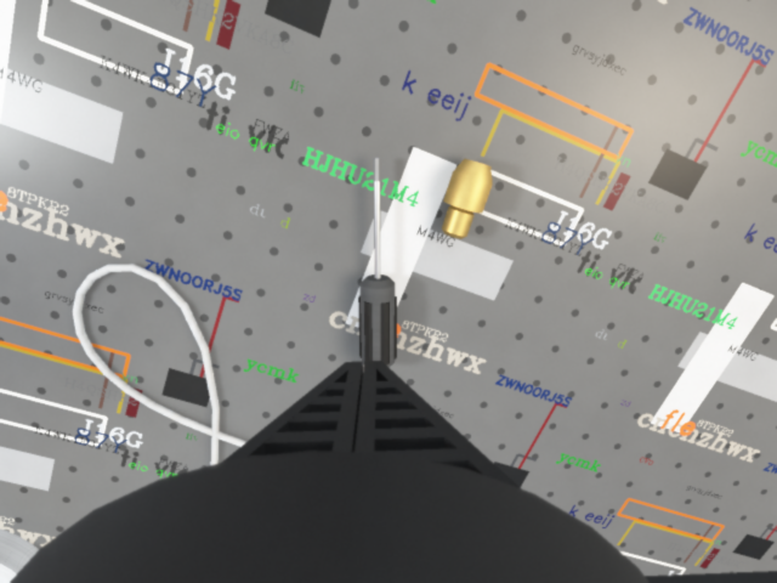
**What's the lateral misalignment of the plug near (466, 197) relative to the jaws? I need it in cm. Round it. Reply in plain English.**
About 4 centimeters right.

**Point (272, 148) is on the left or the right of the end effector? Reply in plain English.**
Left!

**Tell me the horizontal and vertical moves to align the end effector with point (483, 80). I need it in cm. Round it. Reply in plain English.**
Go 5 centimeters right and 8 centimeters up.

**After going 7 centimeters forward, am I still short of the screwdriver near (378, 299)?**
Yep.

